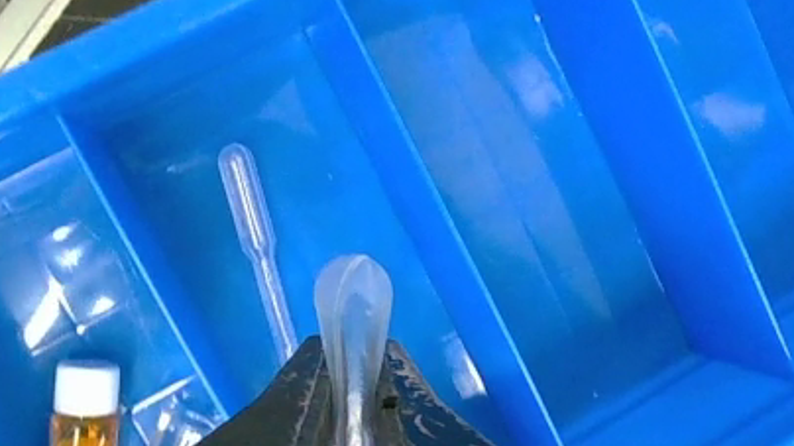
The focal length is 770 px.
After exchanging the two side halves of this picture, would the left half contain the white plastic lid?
No.
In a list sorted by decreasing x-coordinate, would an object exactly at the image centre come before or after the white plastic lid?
Before.
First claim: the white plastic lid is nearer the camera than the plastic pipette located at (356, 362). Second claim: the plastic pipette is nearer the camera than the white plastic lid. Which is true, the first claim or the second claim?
The second claim.
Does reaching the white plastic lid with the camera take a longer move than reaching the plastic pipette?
Yes.
